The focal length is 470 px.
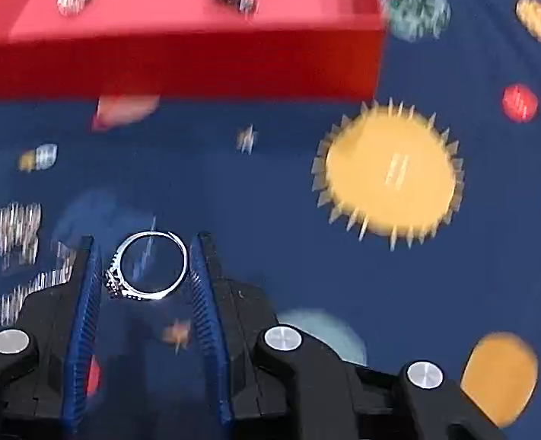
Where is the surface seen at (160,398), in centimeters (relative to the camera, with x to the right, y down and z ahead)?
(-3.8, 6.9, 16.7)

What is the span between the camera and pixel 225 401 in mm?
73

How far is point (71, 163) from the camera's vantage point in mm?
216

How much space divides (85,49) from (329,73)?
0.116m

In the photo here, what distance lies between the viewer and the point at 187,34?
0.190 metres

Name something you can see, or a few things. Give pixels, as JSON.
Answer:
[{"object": "silver ring", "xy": [150, 266]}]

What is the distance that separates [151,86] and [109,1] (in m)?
0.108

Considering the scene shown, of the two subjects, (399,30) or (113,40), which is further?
(399,30)

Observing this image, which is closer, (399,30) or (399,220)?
(399,220)

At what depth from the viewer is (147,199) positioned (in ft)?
0.677

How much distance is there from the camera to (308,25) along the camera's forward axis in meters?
0.184

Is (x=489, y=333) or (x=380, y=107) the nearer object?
(x=489, y=333)

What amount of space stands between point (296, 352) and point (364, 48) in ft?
0.497

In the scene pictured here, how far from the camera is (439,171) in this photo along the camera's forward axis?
0.206 meters

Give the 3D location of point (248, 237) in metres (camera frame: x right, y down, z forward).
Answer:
(-0.009, 0.007, 0.197)

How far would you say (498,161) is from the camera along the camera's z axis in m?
0.208

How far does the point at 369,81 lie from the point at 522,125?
8.7 cm

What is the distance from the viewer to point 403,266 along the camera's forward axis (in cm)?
18.8
